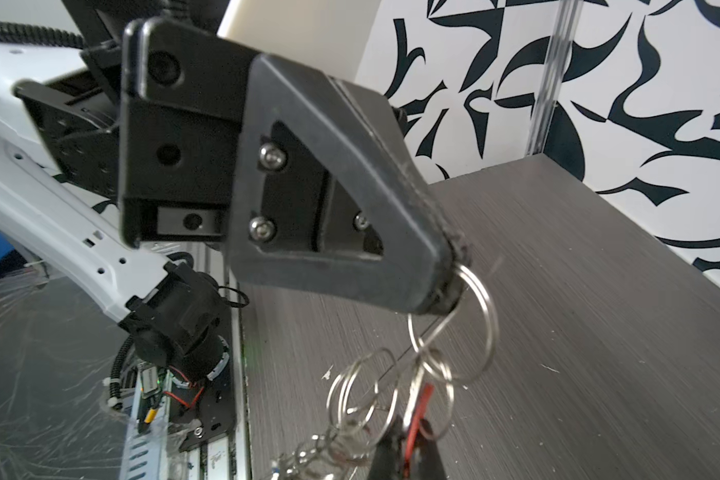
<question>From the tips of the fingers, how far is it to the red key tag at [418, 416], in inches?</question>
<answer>about 0.4 inches</answer>
